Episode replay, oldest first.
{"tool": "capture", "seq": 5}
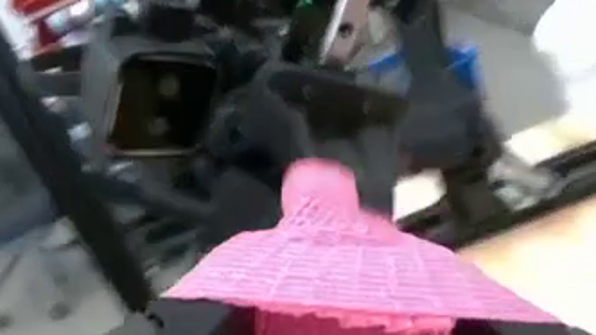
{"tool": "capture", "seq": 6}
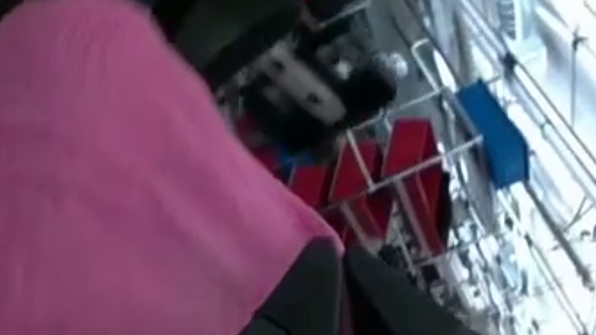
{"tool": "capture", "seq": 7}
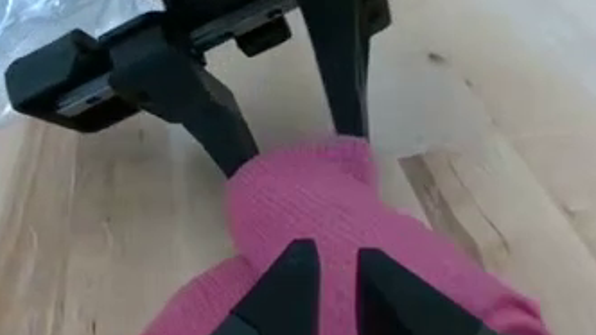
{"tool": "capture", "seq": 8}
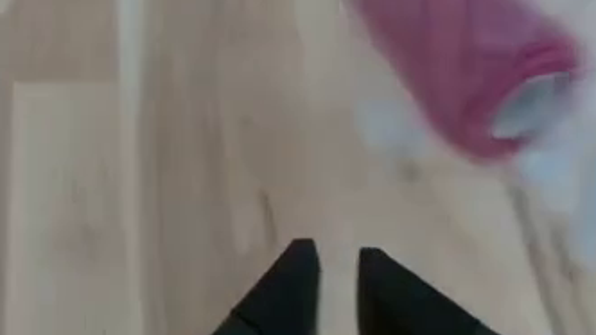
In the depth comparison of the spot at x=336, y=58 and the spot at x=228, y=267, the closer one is the spot at x=228, y=267.
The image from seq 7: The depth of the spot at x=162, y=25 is 20.8 centimeters.
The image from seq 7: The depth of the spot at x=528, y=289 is 18.5 centimeters.
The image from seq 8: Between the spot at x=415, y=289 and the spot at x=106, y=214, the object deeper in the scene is the spot at x=106, y=214.
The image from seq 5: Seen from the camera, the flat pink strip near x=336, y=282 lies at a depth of 8.8 centimeters.
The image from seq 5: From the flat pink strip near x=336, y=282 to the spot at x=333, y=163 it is 10.7 centimeters.
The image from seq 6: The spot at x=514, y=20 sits 448.4 centimeters from the camera.
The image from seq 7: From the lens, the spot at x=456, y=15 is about 29.6 centimeters away.
